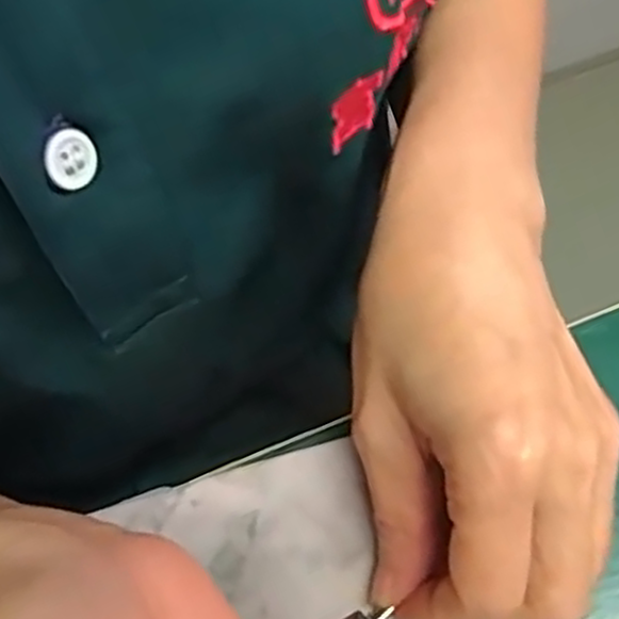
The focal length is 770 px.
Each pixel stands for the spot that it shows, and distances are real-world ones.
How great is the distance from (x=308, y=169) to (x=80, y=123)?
64 millimetres

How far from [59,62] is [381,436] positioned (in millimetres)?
107

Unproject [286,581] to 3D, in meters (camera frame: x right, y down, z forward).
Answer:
(-0.007, 0.078, 0.214)

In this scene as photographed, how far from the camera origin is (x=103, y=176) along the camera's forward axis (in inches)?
6.47

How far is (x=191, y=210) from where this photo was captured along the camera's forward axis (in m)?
0.19

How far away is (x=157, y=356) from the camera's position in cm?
22.1

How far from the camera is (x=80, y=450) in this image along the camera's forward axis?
241 mm

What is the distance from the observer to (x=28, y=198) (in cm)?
15.5

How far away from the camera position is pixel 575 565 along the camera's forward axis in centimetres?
17.4

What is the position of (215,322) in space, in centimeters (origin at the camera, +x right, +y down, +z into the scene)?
(-2.6, 0.6, 23.2)

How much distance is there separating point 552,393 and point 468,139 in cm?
7.7

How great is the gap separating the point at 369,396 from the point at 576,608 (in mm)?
75

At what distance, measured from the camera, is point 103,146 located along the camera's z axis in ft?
0.53

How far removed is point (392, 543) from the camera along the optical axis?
0.20 meters

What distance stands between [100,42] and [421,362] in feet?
0.30

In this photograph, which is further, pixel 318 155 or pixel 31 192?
pixel 318 155

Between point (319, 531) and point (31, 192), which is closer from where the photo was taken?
point (31, 192)

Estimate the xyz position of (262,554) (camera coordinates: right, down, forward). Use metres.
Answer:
(-0.014, 0.072, 0.218)

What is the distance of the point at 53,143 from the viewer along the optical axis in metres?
0.15

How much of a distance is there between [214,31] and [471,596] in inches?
5.11
